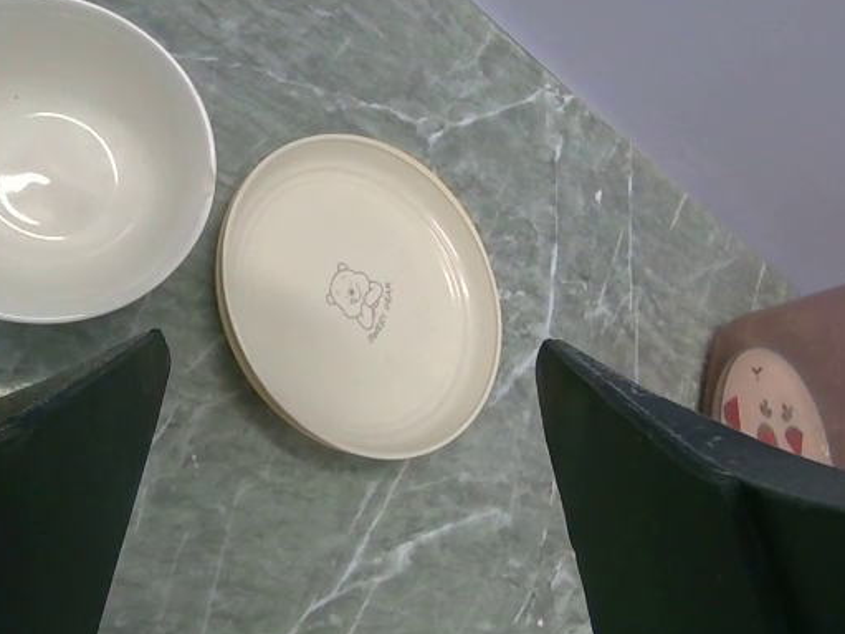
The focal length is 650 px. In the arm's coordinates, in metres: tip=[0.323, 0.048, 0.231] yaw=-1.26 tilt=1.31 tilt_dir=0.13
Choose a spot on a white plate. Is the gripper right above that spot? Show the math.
White plate: pixel (361, 295)
Where the gripper would land: (122, 442)
Offset right in the image: about 0.124 m
Offset up in the image: about 0.097 m
Image right, in the arm's axes = (cos(yaw), sin(yaw)) = (cos(-1.26), sin(-1.26)) = (0.306, -0.952)
Image up, in the arm's axes = (-sin(yaw), cos(yaw)) = (0.952, 0.306)
Move = offset right * image right + offset up * image up = 0.124 * (0.306, -0.952) + 0.097 * (0.952, 0.306) = (0.130, -0.088) m
Target = tip + move = (0.323, 0.048) + (0.130, -0.088) = (0.453, -0.040) m
Distance to move = sqrt(0.130^2 + (-0.088)^2) = 0.157 m
Lined up (within 0.02 m)? 0.157 >= 0.02, so no
